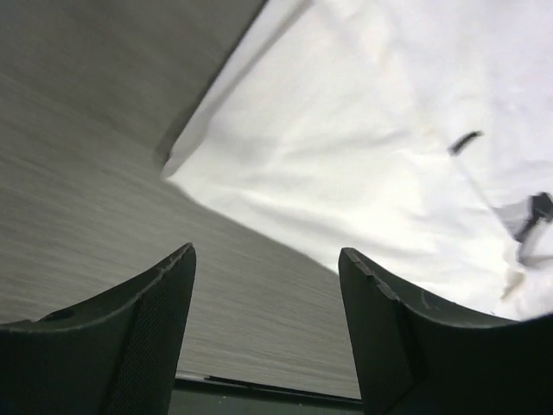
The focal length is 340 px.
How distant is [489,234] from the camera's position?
1.230 feet

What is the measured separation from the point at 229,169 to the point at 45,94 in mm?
105

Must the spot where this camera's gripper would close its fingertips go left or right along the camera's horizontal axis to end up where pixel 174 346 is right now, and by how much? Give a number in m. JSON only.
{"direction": "left", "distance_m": 0.032}

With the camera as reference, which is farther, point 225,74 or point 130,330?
point 225,74

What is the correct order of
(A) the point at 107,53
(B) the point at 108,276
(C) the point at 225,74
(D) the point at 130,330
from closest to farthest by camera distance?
(D) the point at 130,330 → (A) the point at 107,53 → (C) the point at 225,74 → (B) the point at 108,276

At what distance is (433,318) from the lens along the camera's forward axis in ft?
0.227

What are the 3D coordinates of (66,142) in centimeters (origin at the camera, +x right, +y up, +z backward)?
(-11.2, 3.6, -17.8)

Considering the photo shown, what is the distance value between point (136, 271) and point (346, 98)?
7.31 inches

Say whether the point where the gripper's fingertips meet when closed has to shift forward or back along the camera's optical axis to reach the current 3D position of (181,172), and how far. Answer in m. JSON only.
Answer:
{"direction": "forward", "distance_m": 0.061}

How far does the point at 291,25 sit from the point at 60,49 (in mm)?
122

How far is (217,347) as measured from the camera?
29.3cm

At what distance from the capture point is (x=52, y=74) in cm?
16.3

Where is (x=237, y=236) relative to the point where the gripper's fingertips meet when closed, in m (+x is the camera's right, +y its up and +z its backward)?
(-0.026, -0.001, -0.098)

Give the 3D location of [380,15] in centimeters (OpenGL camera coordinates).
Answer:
(6.6, 12.3, -21.4)

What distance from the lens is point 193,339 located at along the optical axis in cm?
27.8

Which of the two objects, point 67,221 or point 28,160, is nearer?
point 28,160

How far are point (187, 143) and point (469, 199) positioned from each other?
0.278m

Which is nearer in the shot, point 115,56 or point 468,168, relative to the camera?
point 115,56

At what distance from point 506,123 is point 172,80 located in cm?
29.1

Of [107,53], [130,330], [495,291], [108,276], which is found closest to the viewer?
[130,330]

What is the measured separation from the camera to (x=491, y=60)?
26.5cm

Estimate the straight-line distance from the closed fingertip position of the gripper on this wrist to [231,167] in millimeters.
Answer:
89

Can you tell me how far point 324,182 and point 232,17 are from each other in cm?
12.6

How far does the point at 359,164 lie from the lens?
26.1 centimetres

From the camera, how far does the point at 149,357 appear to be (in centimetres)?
9.3

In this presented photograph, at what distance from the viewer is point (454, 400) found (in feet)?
0.207

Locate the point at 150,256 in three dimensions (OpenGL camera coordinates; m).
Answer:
(-0.085, -0.032, -0.229)
